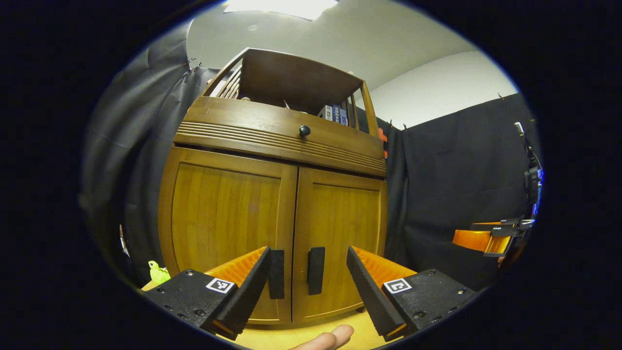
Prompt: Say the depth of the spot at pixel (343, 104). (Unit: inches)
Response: ~28.4 inches

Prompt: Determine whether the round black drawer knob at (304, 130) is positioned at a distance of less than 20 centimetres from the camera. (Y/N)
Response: N

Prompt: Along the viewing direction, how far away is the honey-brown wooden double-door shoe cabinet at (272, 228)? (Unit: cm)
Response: ~26.7 centimetres

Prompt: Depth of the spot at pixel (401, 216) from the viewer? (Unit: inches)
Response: ~40.5 inches

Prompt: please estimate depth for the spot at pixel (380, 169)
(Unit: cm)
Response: ~41.5 centimetres

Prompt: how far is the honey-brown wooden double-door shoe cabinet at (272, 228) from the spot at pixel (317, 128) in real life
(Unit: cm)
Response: ~27.4 centimetres

